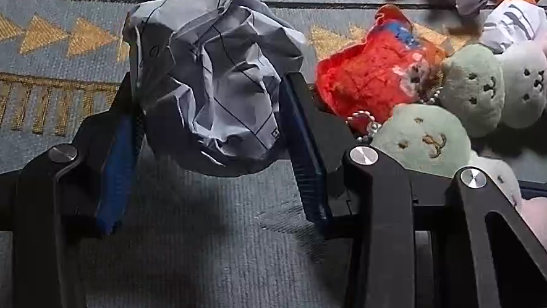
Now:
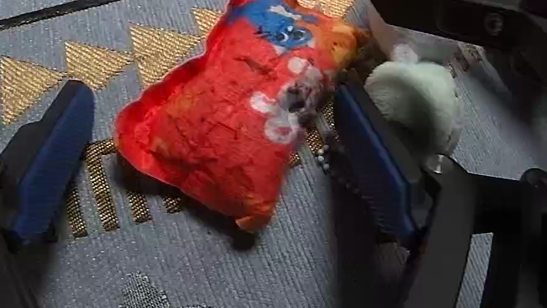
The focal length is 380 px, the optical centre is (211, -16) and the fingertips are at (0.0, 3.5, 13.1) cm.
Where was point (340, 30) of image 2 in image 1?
[439, 48]
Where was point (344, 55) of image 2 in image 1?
[440, 60]
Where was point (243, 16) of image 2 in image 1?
[386, 28]
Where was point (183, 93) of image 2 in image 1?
[351, 61]
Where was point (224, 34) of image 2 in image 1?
[375, 35]
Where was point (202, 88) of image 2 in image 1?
[365, 58]
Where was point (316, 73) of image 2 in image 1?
[426, 64]
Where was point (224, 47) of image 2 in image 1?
[377, 41]
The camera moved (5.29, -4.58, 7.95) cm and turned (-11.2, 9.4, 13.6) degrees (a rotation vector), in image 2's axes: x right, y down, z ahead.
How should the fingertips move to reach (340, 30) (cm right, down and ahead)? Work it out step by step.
In image 1: (439, 48)
Lens distortion: noticeable, but triangulation still works here
With the camera's turn undone = (439, 48) rotated by (11.2, -9.4, -13.6) degrees = (361, -72)
Parallax in y = -72 - 30 = -102 px
Pixels from centre = -72 - (-16) = -56 px
Depth = (focal length * move down - pixels from centre * move ahead) / parallax = (380 * (-4.58) - (-56) * 7.95) / (-102) = (-1740.4 - (-445.2)) / (-102) = -1295.2 / (-102) = 12.7 cm
Right of the camera: about 4.5 cm
Down from the camera: about 1.6 cm
Offset = (right, down, depth) - fingertips = (4.5, 1.6, 12.7) - (0.0, 3.5, 13.1) = (4.5, -1.9, -0.4) cm
Between the fingers? no
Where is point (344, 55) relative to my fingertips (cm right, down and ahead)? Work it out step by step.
In image 1: (440, 60)
Lens distortion: noticeable, but triangulation still works here
With the camera's turn undone = (440, 60) rotated by (11.2, -9.4, -13.6) degrees = (363, -62)
Parallax in y = -62 - 55 = -117 px
Pixels from centre = -62 - (-16) = -46 px
Depth = (focal length * move down - pixels from centre * move ahead) / parallax = (380 * (-4.58) - (-46) * 7.95) / (-117) = (-1740.4 - (-365.7)) / (-117) = -1374.7 / (-117) = 11.7 cm
Right of the camera: about 4.3 cm
Down from the camera: about 2.3 cm
Offset = (right, down, depth) - fingertips = (4.3, 2.3, 11.7) - (0.0, 3.5, 13.1) = (4.3, -1.2, -1.4) cm
Between the fingers? maybe
